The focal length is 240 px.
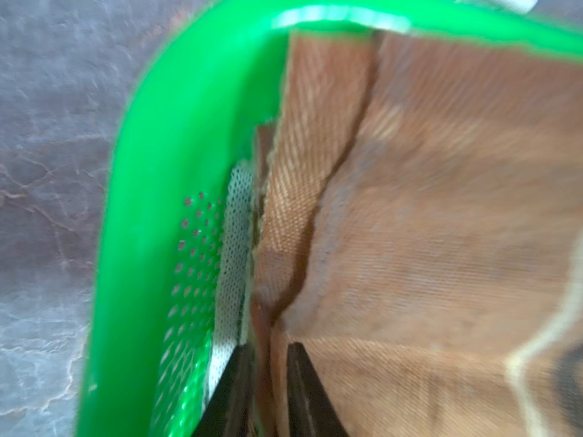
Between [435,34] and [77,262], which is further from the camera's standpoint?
[77,262]

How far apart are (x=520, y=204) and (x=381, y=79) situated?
0.190ft

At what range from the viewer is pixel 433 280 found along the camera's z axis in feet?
0.328

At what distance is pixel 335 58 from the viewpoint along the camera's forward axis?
0.066m

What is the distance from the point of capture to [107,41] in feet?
0.484

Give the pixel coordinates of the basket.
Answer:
(187, 114)

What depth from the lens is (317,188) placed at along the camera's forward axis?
0.272 feet

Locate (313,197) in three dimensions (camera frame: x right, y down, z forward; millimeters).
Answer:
(7, -7, 84)

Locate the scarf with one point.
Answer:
(451, 227)

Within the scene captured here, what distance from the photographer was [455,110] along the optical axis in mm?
69

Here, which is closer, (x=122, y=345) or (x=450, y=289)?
(x=122, y=345)

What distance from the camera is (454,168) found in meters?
0.075

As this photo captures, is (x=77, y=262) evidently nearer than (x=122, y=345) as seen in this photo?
No

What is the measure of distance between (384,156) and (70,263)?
18.8 centimetres

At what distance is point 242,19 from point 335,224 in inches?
2.61

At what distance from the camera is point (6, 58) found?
136 millimetres

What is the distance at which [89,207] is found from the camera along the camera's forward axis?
146mm

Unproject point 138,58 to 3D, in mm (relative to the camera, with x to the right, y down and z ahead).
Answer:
(-101, -99, 151)

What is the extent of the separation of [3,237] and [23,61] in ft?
0.344
